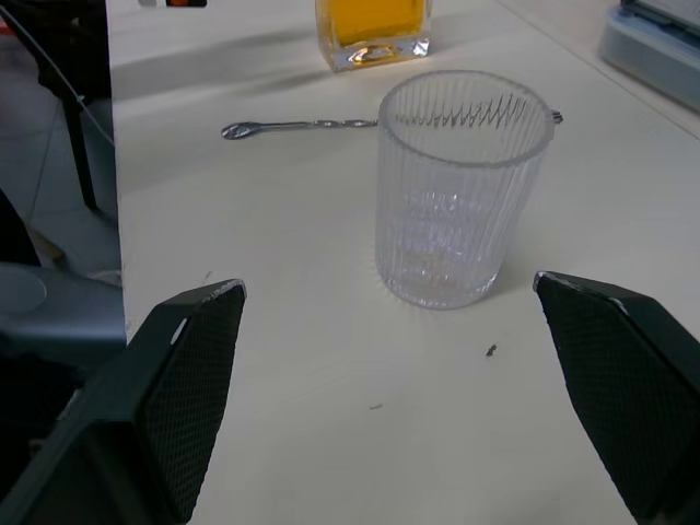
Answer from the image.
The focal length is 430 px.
Prompt: what is distance of the spot at (174, 83) to the camera
Response: 36.4 centimeters.

Prompt: distance camera the spot at (41, 293)
Response: 40.6 centimeters.

Prompt: Which is the more faraway one, the spot at (643, 392) or the spot at (191, 216)?
Response: The spot at (191, 216).

